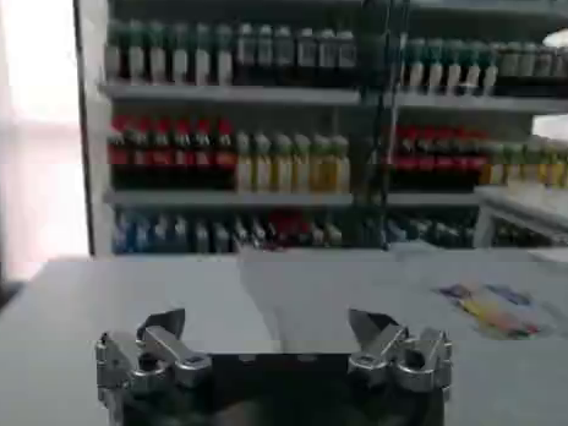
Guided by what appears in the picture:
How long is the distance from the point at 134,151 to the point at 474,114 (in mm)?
1492

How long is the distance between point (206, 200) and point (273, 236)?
0.929ft

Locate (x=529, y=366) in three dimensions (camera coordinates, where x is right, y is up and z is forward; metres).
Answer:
(0.252, -0.159, 0.440)

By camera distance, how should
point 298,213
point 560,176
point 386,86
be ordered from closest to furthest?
point 386,86, point 298,213, point 560,176

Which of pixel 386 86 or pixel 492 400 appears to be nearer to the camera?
pixel 492 400

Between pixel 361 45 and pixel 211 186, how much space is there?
0.702 metres

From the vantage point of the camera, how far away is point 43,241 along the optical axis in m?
1.890

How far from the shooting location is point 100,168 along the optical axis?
1.320m

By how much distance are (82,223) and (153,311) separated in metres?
1.695

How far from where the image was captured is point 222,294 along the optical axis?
493mm

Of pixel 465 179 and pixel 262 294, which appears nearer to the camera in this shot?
pixel 262 294

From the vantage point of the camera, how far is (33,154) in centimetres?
176.1

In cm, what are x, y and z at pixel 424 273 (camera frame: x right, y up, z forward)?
(21.2, -9.3, 63.9)

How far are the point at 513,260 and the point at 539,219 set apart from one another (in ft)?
1.712

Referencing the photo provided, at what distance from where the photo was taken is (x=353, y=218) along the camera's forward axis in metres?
1.487

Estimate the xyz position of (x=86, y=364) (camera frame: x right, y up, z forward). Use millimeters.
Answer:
(-177, -135, 342)

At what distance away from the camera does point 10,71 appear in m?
1.644

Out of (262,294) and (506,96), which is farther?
(506,96)

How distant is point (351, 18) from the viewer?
1.495 metres

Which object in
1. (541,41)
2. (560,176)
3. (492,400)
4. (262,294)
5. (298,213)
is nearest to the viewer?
(492,400)

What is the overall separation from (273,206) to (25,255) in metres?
1.341

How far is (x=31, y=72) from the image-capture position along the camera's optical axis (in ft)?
5.451

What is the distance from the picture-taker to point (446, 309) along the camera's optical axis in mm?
539
